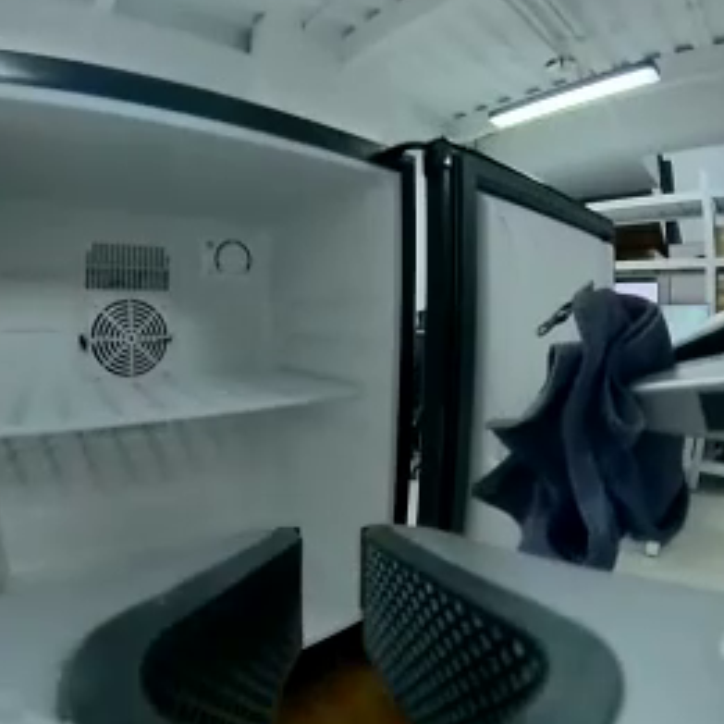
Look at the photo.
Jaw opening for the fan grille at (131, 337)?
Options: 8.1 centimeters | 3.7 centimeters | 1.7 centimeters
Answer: 8.1 centimeters
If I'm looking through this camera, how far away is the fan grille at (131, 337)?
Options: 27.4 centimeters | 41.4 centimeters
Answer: 41.4 centimeters
